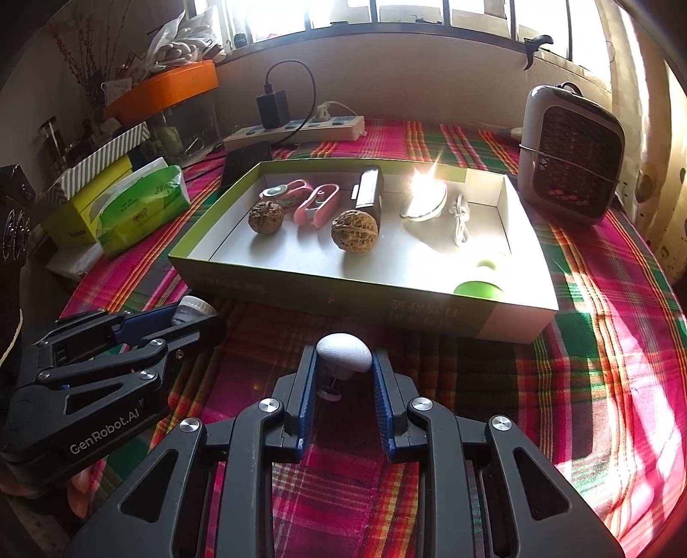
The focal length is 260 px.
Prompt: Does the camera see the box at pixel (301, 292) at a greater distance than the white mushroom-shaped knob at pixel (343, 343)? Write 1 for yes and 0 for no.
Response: 1

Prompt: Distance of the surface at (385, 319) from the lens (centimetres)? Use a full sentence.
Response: The range from the camera to the surface at (385, 319) is 13.7 cm.

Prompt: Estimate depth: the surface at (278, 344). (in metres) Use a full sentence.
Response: The surface at (278, 344) appears at a camera distance of 0.147 m.

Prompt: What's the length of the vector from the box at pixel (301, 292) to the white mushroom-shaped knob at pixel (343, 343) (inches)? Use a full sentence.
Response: The real-world distance between the box at pixel (301, 292) and the white mushroom-shaped knob at pixel (343, 343) is approximately 1.6 in.

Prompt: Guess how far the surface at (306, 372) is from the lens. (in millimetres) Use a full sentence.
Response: The surface at (306, 372) has a depth from the camera of 98 mm.

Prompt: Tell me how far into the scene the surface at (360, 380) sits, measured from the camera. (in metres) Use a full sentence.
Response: The surface at (360, 380) sits 0.128 m from the camera.

